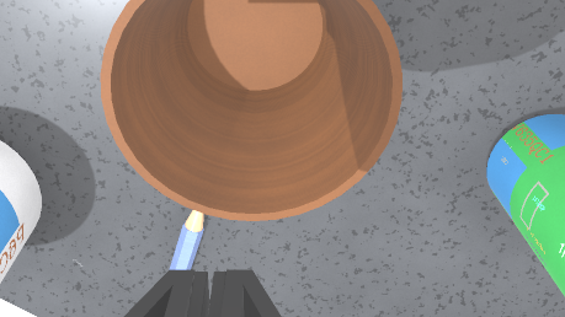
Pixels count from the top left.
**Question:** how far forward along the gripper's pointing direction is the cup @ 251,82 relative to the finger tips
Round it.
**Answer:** Roughly 15 cm ahead of the tips.

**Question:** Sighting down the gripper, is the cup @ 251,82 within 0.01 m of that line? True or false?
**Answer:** False.

